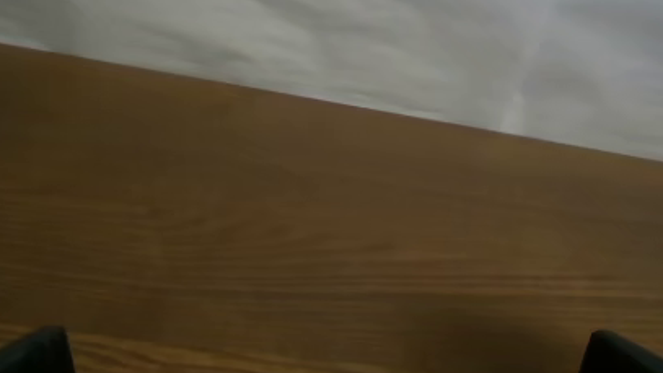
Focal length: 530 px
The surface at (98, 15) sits 22.9 inches from the camera.
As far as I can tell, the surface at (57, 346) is 3.8 inches from the camera.
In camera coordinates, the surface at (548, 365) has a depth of 13.8 inches.
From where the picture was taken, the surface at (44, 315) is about 11.9 inches away.
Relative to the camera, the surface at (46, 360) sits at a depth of 3.6 inches.
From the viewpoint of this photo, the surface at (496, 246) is 17.8 inches away.
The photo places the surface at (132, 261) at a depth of 13.8 inches.
